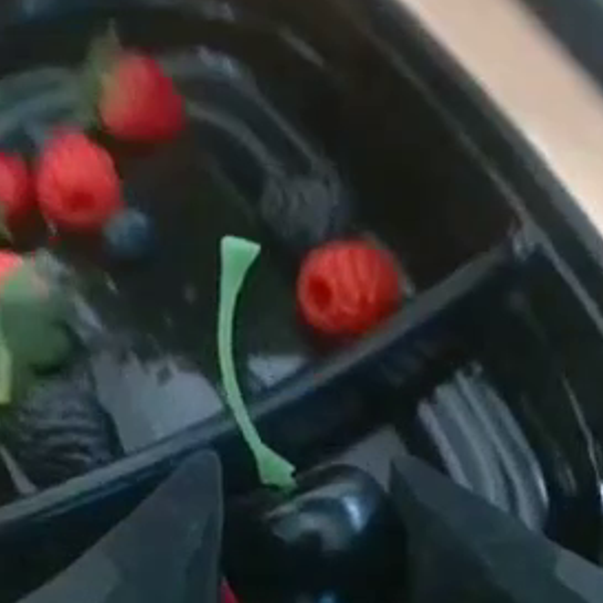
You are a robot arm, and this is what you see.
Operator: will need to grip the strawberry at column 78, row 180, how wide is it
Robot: about 22 millimeters
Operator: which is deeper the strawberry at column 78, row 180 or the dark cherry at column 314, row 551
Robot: the strawberry
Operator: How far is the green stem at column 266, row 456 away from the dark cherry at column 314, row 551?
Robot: about 55 millimeters
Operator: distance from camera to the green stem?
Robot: about 151 millimeters
